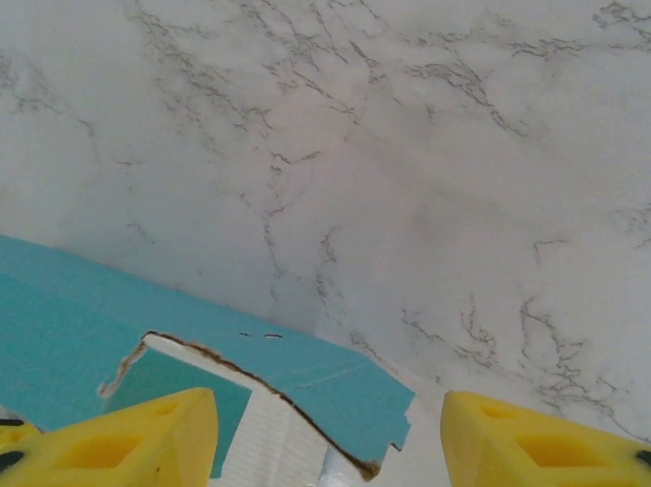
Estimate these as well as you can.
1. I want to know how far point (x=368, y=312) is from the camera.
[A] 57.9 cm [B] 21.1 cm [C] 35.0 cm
B
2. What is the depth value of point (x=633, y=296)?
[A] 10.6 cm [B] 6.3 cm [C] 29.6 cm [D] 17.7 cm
D
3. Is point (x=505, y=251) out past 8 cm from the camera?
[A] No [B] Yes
B
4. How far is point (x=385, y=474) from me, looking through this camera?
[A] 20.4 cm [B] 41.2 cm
A
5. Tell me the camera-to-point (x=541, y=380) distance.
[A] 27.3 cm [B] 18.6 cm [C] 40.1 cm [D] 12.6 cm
B
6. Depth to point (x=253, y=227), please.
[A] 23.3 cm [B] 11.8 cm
A
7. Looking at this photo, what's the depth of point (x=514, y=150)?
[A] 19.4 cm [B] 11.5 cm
A
